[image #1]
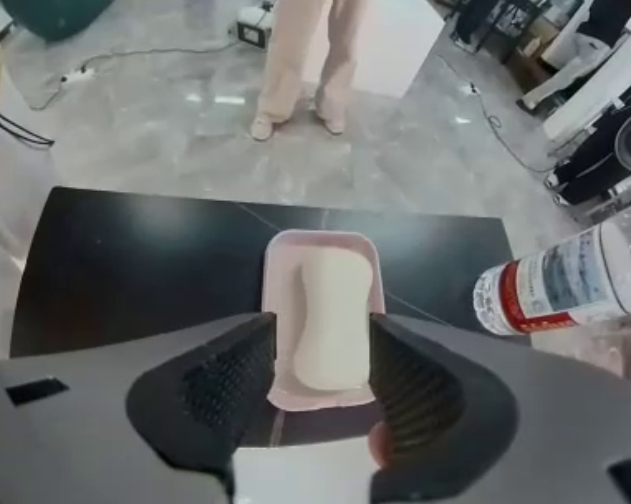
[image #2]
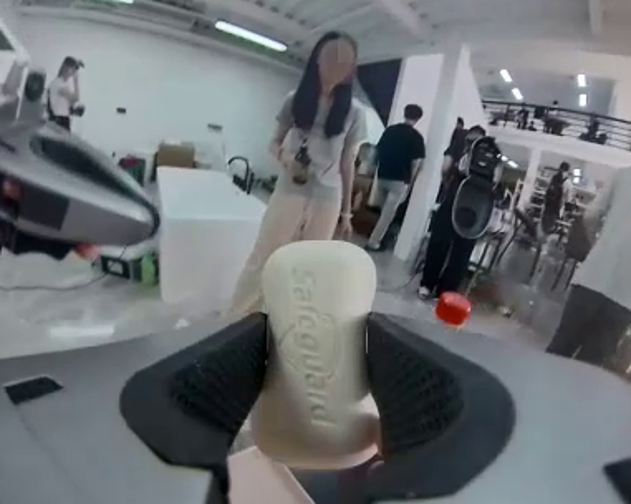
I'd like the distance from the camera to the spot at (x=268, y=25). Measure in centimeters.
About 271.6 centimetres.
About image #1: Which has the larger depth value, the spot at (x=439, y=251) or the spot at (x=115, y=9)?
The spot at (x=115, y=9).
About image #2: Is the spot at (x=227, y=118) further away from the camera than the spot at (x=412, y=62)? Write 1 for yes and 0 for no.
1
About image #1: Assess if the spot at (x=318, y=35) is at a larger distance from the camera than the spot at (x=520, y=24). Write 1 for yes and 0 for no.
0
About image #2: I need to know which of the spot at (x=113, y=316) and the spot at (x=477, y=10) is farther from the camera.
The spot at (x=477, y=10).
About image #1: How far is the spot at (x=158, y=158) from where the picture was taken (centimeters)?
About 96.0 centimetres.
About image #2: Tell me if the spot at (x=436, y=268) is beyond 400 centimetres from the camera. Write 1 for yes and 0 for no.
0
